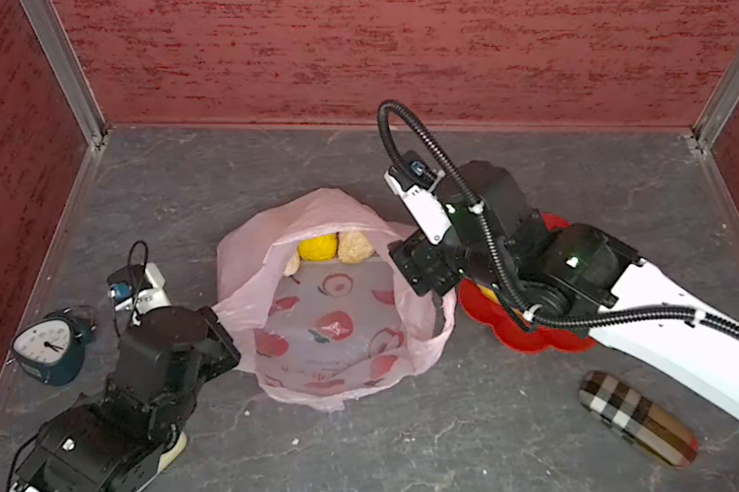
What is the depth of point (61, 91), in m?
1.163
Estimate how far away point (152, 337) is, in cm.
53.1
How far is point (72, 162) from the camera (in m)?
1.206
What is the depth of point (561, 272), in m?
0.508
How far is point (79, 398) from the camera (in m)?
0.560
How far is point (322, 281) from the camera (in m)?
1.019
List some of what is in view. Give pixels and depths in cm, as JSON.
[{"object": "plaid glasses case", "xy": [660, 433], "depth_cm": 84.2}, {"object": "green alarm clock", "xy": [50, 346], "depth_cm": 89.9}]
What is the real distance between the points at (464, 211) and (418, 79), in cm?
66.9
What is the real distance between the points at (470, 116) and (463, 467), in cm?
66.1
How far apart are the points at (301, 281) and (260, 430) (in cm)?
23.5
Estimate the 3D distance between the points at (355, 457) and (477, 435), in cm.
16.9
